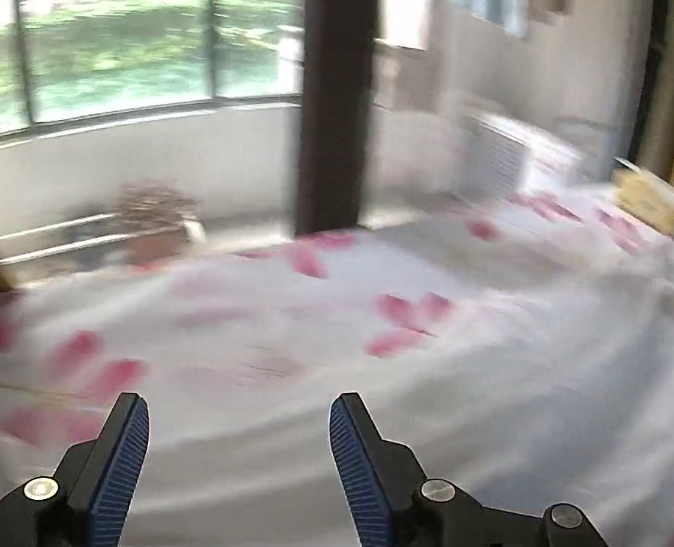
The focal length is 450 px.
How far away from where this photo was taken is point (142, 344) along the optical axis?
26.2 centimetres

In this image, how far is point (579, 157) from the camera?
1733 millimetres

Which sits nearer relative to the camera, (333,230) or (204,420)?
(204,420)

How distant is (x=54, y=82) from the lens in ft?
4.352

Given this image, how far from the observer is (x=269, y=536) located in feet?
0.574

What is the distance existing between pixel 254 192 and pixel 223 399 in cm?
173.7

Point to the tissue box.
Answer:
[654,193]

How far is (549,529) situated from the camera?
0.070 meters

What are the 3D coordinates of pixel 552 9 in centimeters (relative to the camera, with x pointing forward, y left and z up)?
(111.7, -70.8, 78.9)

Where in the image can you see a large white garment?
(429, 465)

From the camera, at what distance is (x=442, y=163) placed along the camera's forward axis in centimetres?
234.1

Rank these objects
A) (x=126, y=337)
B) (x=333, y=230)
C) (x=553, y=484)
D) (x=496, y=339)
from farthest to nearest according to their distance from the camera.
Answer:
(x=333, y=230) → (x=496, y=339) → (x=126, y=337) → (x=553, y=484)

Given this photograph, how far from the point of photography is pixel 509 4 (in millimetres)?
1177

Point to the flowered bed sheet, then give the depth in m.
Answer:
[245,303], 0.313 m

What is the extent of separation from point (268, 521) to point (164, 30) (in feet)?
5.750

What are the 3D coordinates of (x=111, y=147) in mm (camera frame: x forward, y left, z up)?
(1481, 808, 475)

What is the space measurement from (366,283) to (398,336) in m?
0.062

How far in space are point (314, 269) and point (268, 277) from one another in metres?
0.040

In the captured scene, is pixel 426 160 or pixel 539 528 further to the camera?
pixel 426 160

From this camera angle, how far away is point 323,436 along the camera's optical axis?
0.747 ft
